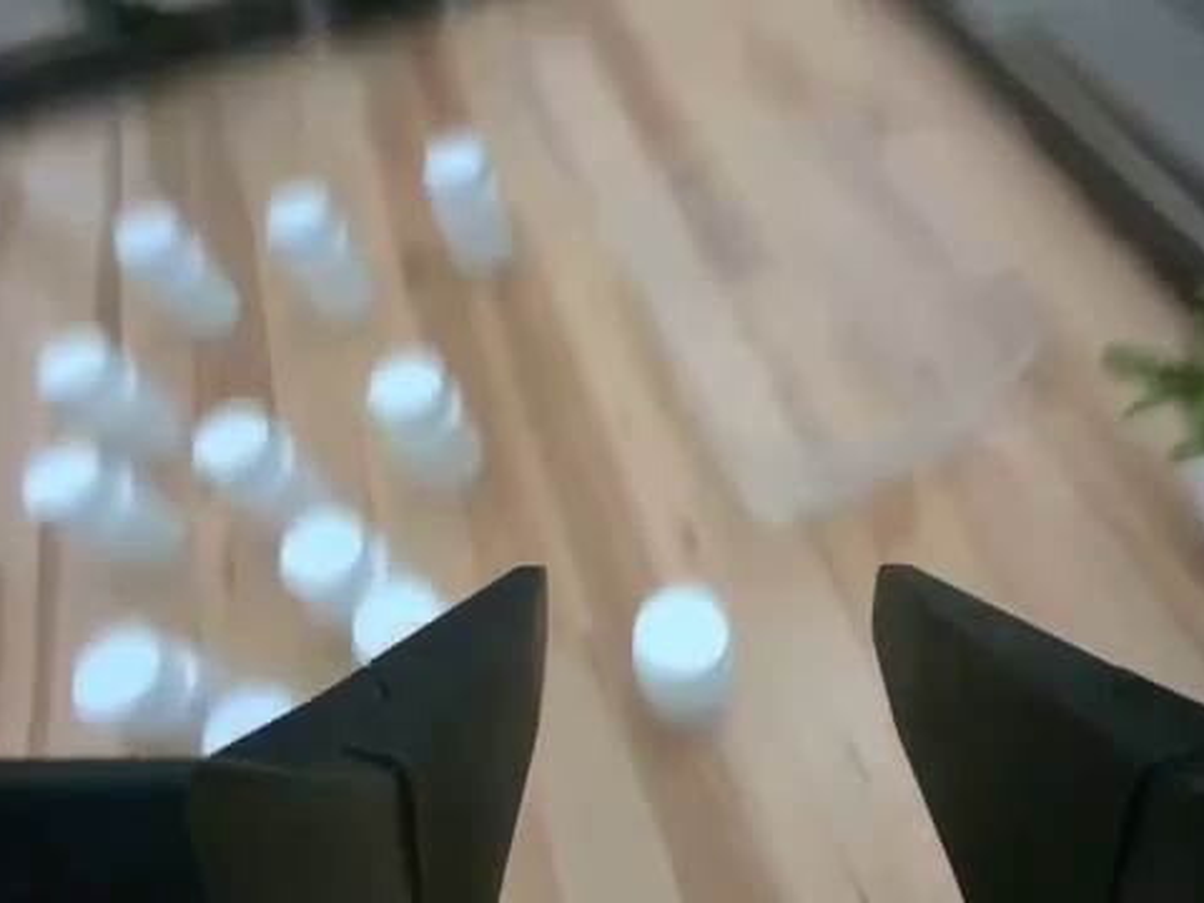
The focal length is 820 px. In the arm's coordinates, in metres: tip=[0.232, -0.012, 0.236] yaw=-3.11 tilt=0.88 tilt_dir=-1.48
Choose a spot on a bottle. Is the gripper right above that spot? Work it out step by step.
Bottle: at (106, 400)
Where the gripper would land: (708, 815)
Gap right in the image ≈ -0.292 m
Gap up in the image ≈ 0.188 m
Image right, in the arm's axes = (cos(yaw), sin(yaw)) = (cos(-3.11), sin(-3.11)) = (-1.000, -0.032)
Image up, in the arm's axes = (-sin(yaw), cos(yaw)) = (0.032, -1.000)
Move = gap right · image right + gap up · image up = -0.292 · (-1.000, -0.032) + 0.188 · (0.032, -1.000) = (0.298, -0.179) m
New position = tip + move = (0.232, -0.012) + (0.298, -0.179) = (0.530, -0.191) m
Length of the move = √(0.298² + (-0.179)²) = 0.348 m
Lined up (within 0.02 m)? 0.348 ≥ 0.02, so no
